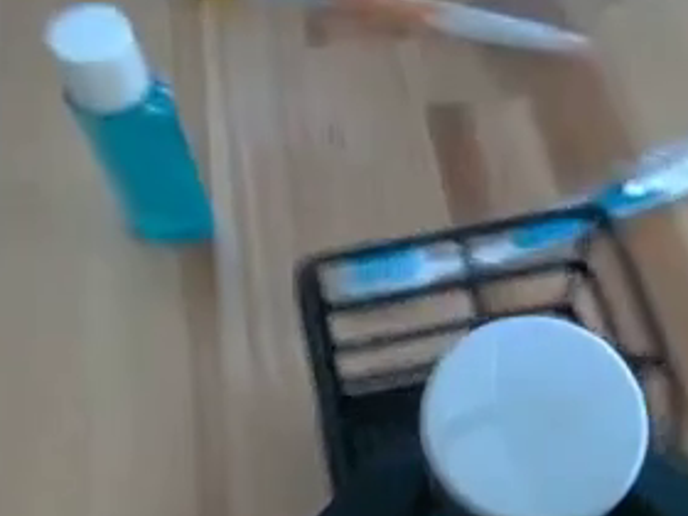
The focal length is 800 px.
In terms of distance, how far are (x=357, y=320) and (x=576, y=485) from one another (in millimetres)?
210

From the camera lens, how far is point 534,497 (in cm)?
7.2

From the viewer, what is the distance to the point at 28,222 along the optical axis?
31.3cm

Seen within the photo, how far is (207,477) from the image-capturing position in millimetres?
255

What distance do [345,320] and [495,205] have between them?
74mm

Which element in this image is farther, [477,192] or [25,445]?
[477,192]

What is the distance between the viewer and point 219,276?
0.966ft

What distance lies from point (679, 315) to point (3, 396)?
23.4cm

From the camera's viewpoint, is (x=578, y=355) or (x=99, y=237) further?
(x=99, y=237)

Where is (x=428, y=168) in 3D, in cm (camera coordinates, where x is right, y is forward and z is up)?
(3.4, 31.4, 3.5)

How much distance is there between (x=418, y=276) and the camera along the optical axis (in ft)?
0.927

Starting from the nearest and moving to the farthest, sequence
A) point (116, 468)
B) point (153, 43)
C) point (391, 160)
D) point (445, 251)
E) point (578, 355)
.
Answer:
point (578, 355)
point (116, 468)
point (445, 251)
point (391, 160)
point (153, 43)

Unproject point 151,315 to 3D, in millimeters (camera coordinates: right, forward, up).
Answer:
(-66, 288, -21)

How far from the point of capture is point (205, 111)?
0.336 metres

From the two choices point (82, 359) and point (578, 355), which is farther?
point (82, 359)

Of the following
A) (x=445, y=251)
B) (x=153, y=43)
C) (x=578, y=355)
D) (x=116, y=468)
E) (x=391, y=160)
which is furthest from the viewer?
(x=153, y=43)

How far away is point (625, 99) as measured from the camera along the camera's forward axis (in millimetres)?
327

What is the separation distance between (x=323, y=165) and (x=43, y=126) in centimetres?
11.4

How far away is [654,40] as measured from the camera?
13.51 inches

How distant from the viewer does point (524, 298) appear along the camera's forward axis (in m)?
0.281

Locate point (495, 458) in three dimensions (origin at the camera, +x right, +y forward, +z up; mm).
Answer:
(15, 74, -19)

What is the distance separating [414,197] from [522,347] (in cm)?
23.1

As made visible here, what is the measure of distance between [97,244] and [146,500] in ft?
0.328
